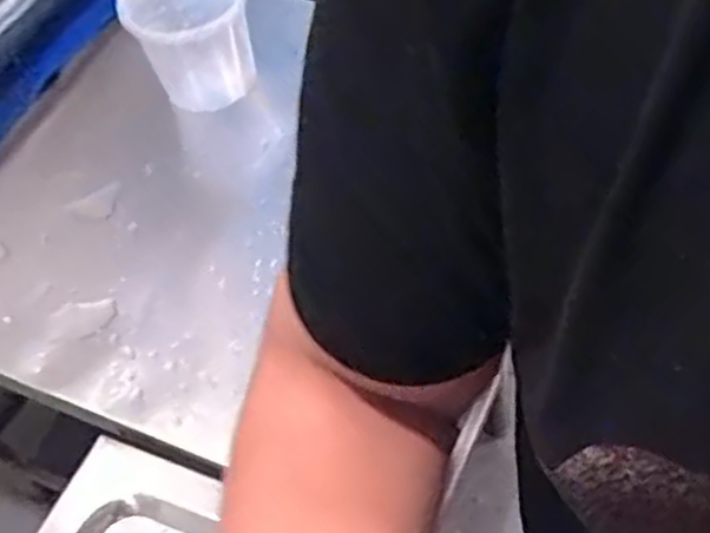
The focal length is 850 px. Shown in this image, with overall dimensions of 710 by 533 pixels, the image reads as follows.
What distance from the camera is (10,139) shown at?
0.903 m

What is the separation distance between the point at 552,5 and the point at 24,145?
0.793 meters

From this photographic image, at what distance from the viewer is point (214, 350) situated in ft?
2.224

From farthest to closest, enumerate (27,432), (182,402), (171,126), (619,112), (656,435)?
(27,432) > (171,126) > (182,402) > (656,435) > (619,112)

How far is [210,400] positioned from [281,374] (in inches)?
12.52

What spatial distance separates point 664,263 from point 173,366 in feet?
1.717

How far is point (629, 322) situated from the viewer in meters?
0.225

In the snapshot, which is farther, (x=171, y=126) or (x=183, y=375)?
(x=171, y=126)

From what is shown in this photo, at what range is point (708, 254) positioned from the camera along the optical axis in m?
0.197

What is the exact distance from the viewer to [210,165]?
79.0cm

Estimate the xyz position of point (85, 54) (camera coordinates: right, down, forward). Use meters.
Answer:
(-0.289, -0.228, 0.950)

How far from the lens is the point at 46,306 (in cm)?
73.0

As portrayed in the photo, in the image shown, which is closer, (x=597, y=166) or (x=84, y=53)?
(x=597, y=166)

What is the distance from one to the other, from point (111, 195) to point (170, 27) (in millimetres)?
165

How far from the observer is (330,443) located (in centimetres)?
35.6

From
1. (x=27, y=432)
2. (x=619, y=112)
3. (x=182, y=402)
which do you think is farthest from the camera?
(x=27, y=432)

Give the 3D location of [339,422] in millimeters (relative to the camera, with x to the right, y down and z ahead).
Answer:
(-7, 66, 359)

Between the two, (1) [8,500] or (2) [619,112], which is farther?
(1) [8,500]

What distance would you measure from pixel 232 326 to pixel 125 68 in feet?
1.335

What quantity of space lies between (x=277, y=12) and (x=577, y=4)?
2.558 feet

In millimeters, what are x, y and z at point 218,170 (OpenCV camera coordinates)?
(-122, -87, 784)

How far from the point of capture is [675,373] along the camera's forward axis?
22.1 cm

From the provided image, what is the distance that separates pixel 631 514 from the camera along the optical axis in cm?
27.3
